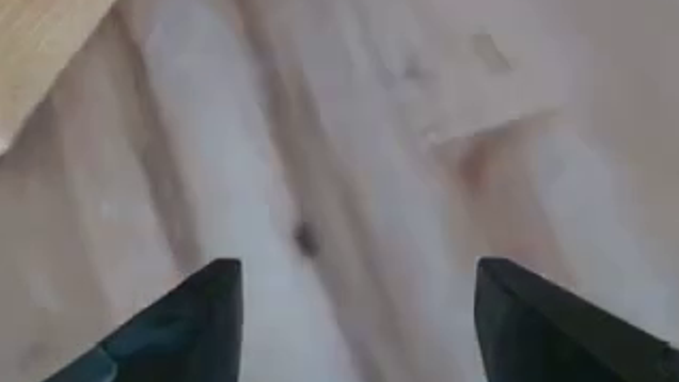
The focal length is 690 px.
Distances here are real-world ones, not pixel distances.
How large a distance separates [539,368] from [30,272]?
0.123m

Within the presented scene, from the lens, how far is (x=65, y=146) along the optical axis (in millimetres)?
171

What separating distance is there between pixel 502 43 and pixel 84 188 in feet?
0.393

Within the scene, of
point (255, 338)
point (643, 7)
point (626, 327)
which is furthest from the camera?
point (643, 7)

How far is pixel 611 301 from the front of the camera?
180mm

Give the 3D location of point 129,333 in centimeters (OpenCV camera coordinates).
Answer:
(-2.3, 1.6, 7.5)

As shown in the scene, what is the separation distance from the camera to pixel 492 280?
0.102 m

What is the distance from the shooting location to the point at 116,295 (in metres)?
0.163

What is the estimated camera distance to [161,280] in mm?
165

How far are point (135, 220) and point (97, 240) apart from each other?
10mm

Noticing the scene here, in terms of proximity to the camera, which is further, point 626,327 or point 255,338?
point 255,338

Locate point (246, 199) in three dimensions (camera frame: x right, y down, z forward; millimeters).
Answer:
(-24, 2, 174)

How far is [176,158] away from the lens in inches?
6.87

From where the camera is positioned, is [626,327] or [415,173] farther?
[415,173]

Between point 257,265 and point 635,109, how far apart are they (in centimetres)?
11.3

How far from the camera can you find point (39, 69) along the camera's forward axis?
173mm

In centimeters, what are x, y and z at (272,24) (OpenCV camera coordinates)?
(-1.9, -4.6, 18.9)

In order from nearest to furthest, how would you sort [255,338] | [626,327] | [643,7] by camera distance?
[626,327], [255,338], [643,7]

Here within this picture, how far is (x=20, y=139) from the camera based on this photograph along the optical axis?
6.70 inches

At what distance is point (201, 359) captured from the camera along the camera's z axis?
0.074 metres

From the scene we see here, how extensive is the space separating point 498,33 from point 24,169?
0.133m

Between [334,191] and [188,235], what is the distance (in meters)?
0.038

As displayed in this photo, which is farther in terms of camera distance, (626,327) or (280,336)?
(280,336)
